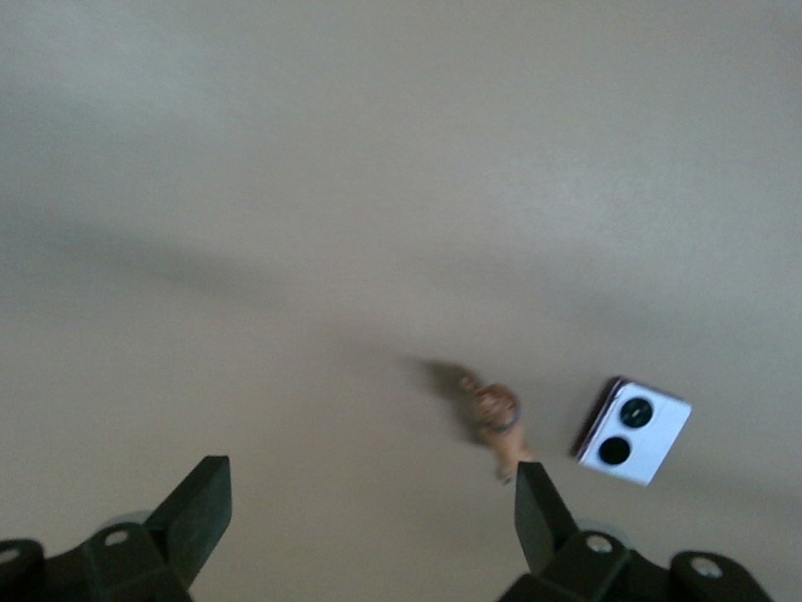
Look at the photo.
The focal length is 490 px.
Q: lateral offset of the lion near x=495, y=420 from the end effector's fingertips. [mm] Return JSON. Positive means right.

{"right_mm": 75}

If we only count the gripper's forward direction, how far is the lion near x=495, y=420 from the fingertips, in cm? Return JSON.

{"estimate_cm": 18.1}

